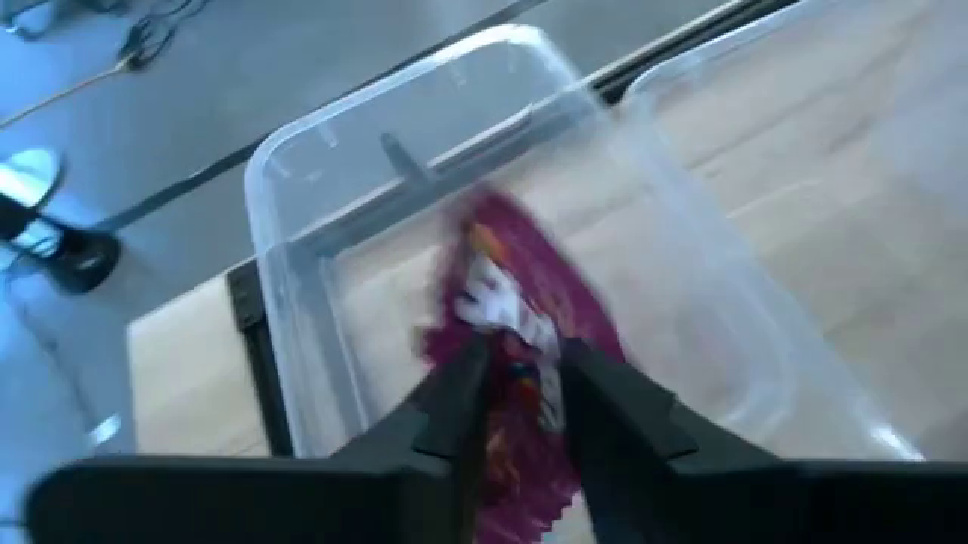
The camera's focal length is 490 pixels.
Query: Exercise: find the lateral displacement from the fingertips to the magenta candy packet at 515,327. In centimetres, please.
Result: left: 0.4 cm
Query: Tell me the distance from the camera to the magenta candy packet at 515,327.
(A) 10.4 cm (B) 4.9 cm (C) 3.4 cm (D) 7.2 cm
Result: A
